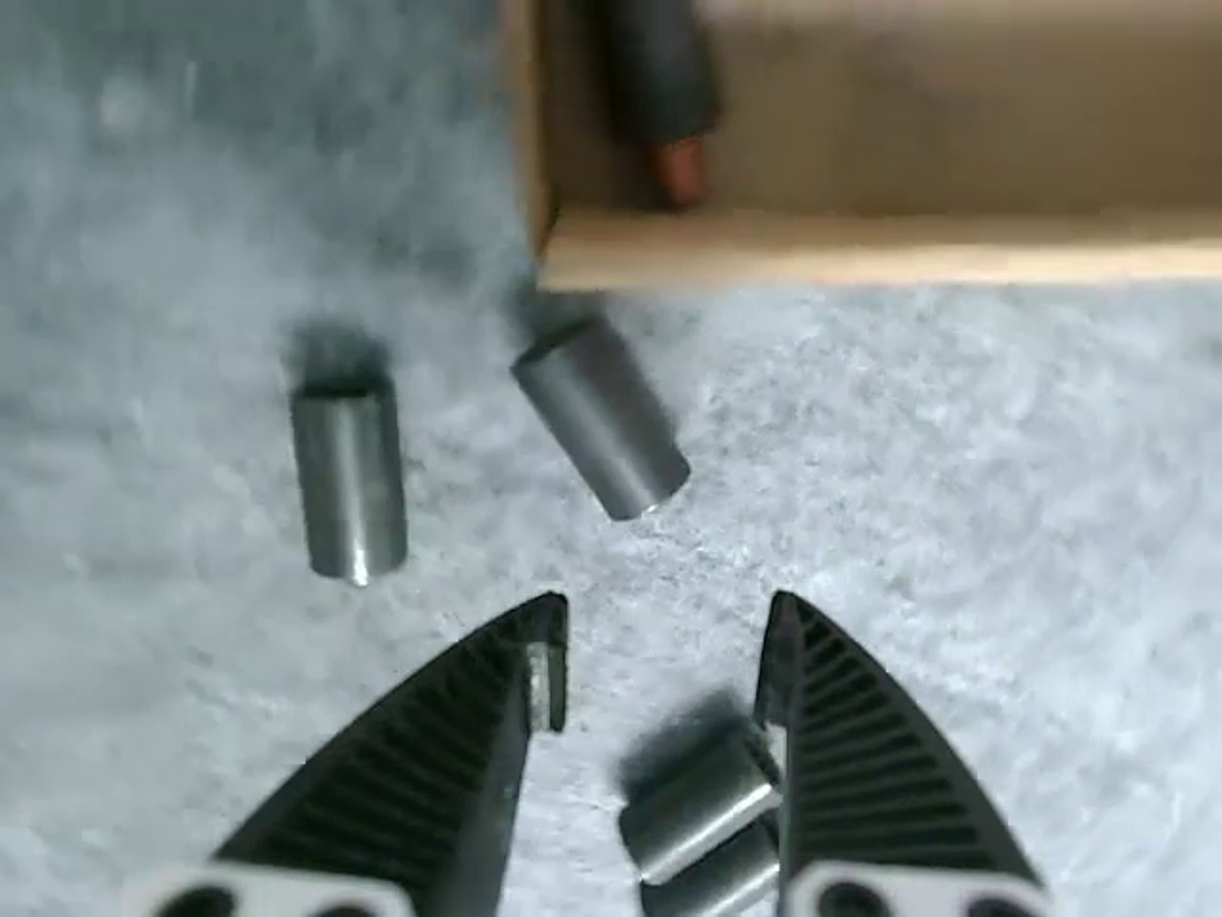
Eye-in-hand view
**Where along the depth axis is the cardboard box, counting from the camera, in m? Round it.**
The cardboard box has a depth from the camera of 0.15 m.

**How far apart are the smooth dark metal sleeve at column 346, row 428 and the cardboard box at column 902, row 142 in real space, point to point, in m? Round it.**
A string stretched from the smooth dark metal sleeve at column 346, row 428 to the cardboard box at column 902, row 142 would measure 0.11 m.

